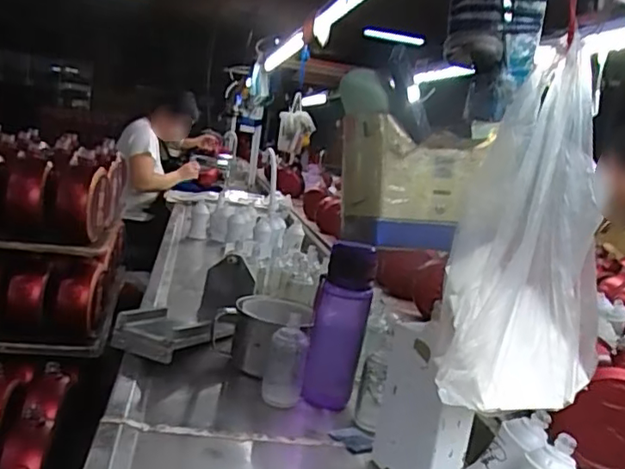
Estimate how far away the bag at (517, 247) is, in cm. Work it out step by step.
Opposite edges: (576, 35), (557, 409)
True size: about 33.2 cm
Size in pixels = sqrt((576 - 557)^2 + (409 - 35)^2) = 374 px
Focal length: about 600 px
Distance = focal length * true size / size in pixels = 600 * 33.2 / 374 = 53.3 cm
